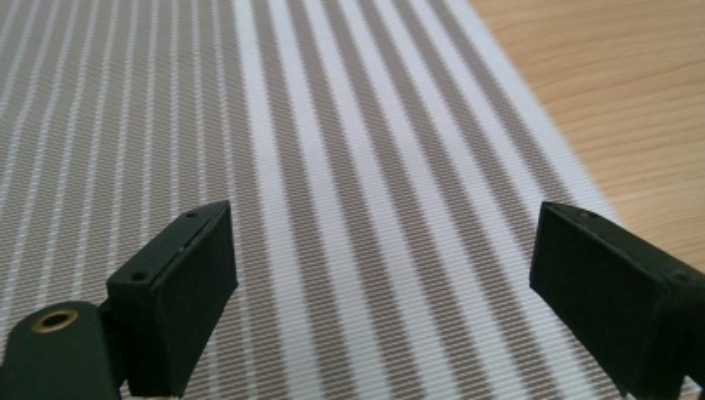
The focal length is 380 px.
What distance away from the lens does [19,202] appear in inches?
6.54

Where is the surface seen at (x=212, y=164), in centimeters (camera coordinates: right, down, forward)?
(-6.6, -1.7, 17.7)

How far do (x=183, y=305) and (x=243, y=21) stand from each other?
0.212m

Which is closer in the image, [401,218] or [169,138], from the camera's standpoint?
[401,218]

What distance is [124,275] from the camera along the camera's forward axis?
63 mm

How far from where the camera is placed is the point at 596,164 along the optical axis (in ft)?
0.588

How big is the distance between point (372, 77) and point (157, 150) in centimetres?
11.7

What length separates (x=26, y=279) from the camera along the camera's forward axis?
148 millimetres

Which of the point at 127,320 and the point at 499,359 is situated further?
the point at 499,359

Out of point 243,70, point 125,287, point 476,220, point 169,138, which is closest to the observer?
point 125,287

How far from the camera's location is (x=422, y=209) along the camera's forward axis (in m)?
0.166

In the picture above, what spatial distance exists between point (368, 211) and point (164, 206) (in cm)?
9.0

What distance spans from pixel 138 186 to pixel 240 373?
0.097m

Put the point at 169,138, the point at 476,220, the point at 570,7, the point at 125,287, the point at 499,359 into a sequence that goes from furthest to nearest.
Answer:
the point at 570,7 → the point at 169,138 → the point at 476,220 → the point at 499,359 → the point at 125,287

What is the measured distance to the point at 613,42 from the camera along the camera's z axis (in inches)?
8.91

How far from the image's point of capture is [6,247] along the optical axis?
15.5 cm

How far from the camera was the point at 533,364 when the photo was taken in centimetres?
13.3

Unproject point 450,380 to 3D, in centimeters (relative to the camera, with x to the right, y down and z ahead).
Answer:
(3.4, 6.3, 13.1)

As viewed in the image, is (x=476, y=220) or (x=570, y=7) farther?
(x=570, y=7)

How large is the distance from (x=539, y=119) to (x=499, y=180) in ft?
0.155

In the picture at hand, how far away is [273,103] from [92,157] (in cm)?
9.0

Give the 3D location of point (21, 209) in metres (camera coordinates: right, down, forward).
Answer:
(-0.146, 0.004, 0.164)

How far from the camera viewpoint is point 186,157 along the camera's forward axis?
17.9cm
